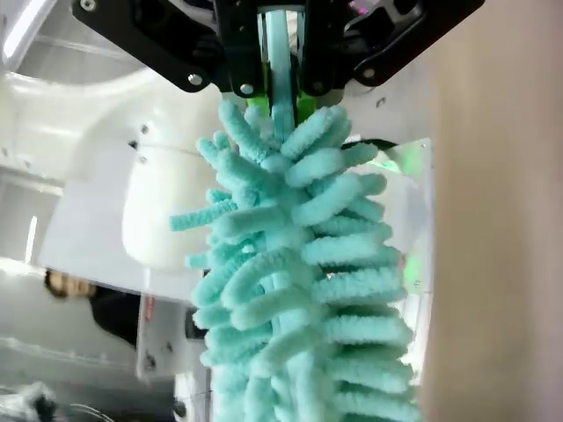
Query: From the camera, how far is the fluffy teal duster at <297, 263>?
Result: It's about 9.8 cm away.
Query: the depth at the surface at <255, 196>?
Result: It's 10.5 cm away.
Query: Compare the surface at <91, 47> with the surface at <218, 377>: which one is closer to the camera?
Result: The surface at <218, 377> sits closer.
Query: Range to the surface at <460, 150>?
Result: It's roughly 26.5 cm from the lens.
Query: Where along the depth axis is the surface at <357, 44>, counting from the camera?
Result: Around 9.4 cm.
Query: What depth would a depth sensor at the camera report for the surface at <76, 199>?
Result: 67.1 cm from the camera.
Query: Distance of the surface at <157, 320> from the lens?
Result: Its depth is about 90.1 cm.
